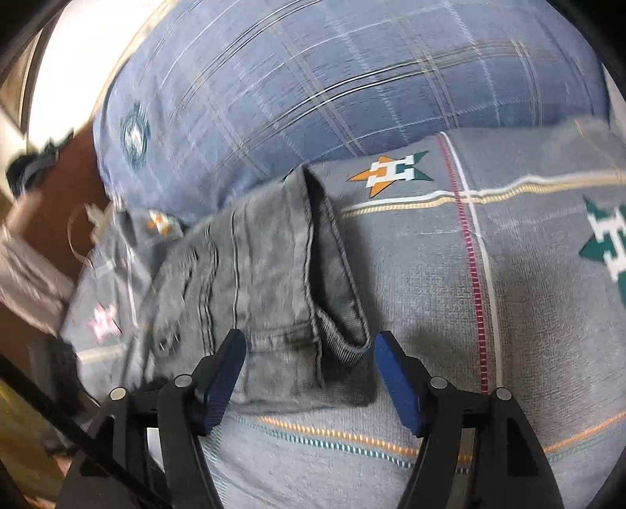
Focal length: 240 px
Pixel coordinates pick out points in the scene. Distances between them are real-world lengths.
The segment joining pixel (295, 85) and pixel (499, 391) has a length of 0.378 metres.
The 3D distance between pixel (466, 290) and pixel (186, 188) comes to 0.510 metres.
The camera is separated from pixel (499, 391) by 0.060 metres.
